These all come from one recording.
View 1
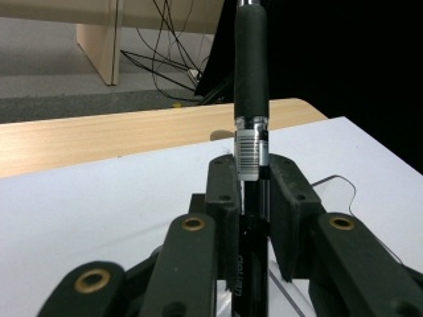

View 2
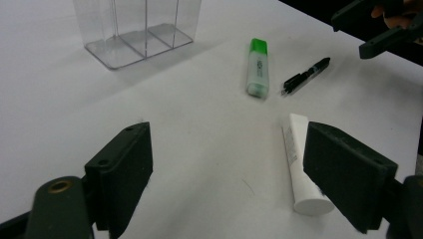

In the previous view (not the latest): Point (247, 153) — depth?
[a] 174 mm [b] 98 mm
b
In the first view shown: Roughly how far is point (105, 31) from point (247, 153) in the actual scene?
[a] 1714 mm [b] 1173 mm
a
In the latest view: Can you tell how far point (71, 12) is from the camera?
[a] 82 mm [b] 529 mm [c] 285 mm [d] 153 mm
c
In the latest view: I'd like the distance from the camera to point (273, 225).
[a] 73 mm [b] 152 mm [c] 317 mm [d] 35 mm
b
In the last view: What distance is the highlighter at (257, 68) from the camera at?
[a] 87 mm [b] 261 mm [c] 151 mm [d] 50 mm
b
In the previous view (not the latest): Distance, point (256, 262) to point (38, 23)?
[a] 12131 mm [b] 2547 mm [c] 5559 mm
b
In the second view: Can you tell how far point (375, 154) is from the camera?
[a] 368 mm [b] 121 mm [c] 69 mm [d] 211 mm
c
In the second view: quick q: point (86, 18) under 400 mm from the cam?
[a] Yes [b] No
a
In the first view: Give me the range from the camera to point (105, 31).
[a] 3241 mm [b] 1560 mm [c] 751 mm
b
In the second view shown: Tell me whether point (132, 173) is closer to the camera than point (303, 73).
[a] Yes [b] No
a
